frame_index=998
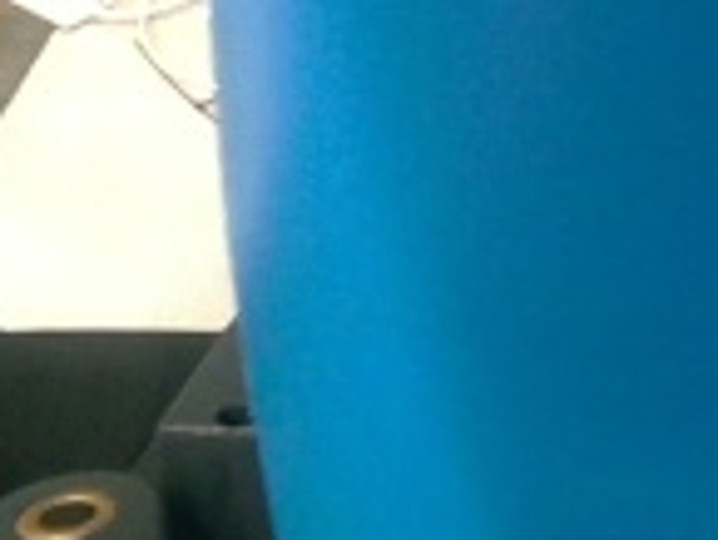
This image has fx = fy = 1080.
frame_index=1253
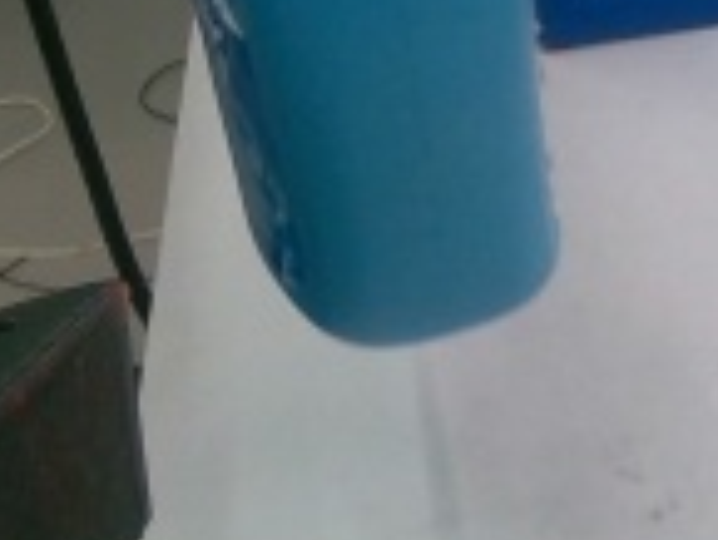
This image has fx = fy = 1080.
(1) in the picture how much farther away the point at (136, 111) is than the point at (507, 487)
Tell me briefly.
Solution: The point at (136, 111) is farther by 2.04 metres.
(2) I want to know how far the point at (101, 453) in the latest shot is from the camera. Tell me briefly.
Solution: Depth: 0.09 metres.
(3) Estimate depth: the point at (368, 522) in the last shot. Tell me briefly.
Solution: The depth is 0.27 metres.
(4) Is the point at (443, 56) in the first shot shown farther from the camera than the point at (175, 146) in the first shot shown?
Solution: Nope
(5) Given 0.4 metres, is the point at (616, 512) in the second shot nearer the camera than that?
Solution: Yep
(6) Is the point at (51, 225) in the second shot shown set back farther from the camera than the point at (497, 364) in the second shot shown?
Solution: Yep
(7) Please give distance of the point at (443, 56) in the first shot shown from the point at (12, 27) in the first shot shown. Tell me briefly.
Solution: The distance is about 2.32 metres.
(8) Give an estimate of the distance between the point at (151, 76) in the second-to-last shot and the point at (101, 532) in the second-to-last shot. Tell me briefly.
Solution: Roughly 1.98 metres in a straight line.
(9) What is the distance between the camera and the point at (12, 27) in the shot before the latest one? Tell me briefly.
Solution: Its depth is about 2.22 metres.
